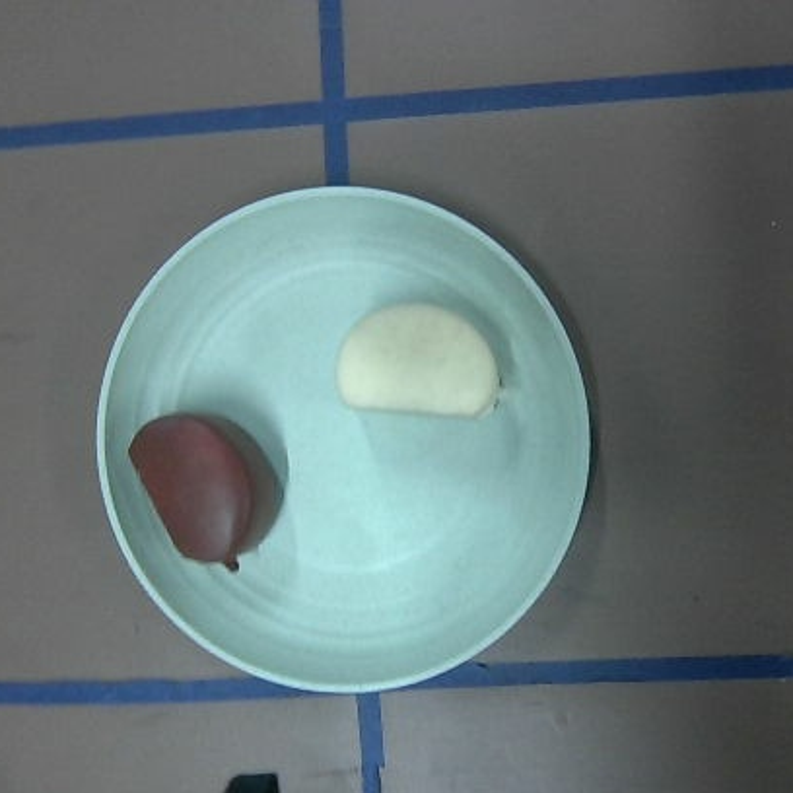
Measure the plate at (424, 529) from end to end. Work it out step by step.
Real span ≈ 20.0 cm
Opposite edges: (344, 189), (344, 690)
Span in the image = 690 - 189 = 501 px
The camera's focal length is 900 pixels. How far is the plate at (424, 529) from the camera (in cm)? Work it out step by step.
Depth = focal length * real span / span in the image = 900 * 20.0 / 501 = 35.9 cm
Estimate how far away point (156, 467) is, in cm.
35.0
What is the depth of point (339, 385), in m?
0.34
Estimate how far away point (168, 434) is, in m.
0.35
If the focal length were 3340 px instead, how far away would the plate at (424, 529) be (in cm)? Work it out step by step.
Depth = focal length * real span / span in the image = 3340 * 20.0 / 501 = 133.3 cm
